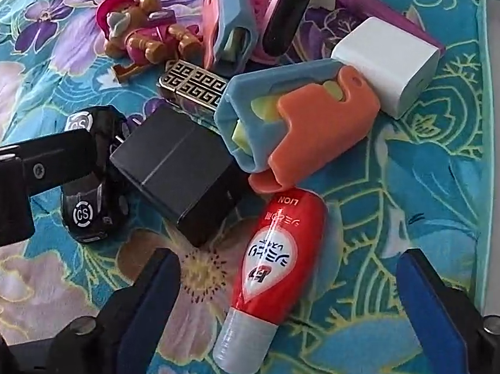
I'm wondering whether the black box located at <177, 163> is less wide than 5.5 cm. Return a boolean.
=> True
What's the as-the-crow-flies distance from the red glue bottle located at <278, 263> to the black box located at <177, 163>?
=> Roughly 5.7 cm in a straight line.
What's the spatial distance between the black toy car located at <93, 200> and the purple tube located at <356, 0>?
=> I get 19.0 cm.
